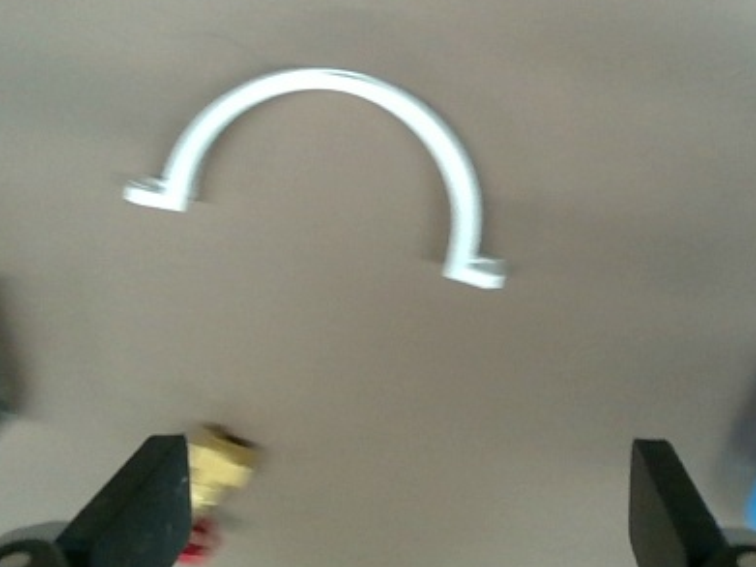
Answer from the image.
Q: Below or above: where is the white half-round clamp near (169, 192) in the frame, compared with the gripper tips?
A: above
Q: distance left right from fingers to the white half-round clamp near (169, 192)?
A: left 13.9 centimeters
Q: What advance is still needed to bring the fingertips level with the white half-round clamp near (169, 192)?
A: about 22.7 centimeters
